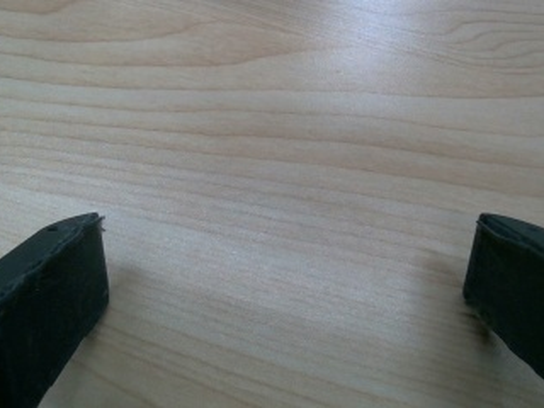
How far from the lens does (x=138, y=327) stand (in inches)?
4.15

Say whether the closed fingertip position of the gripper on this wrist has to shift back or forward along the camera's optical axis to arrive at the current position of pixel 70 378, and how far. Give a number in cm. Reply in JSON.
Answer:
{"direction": "back", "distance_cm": 2.7}

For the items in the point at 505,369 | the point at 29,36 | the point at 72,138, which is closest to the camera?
the point at 505,369

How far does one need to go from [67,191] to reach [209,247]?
55mm

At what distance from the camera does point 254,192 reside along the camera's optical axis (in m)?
0.126

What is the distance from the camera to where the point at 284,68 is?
151mm

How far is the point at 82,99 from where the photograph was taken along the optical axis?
0.467 ft

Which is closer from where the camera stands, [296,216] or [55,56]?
[296,216]

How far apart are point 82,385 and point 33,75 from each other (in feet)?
0.416

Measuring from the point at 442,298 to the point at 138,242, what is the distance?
9.5 cm

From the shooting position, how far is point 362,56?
0.154 meters

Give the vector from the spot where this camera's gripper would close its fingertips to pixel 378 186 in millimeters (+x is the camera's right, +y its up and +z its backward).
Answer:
(33, 13, -15)

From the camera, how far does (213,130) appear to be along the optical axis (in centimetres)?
13.7

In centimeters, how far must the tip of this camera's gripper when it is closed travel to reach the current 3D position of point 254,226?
1.2

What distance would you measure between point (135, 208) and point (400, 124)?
0.327ft

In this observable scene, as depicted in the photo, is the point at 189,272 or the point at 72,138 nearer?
the point at 189,272

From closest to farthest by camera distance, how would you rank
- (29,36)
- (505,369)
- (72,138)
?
(505,369) → (72,138) → (29,36)

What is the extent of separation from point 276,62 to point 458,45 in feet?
0.252

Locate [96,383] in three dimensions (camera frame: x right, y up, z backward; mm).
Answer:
(-44, -45, -90)

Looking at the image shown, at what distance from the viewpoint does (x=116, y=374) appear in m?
0.099

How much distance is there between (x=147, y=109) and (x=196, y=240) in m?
0.059

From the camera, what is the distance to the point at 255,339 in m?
0.105

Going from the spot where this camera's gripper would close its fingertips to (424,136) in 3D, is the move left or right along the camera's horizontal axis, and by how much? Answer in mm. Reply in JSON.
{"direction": "right", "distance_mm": 52}

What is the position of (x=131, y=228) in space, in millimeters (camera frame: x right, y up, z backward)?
(-46, -8, -119)

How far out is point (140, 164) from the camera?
13.0 centimetres

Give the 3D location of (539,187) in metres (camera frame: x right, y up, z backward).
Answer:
(0.090, 0.005, -0.128)

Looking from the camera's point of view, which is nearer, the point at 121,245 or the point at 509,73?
the point at 121,245
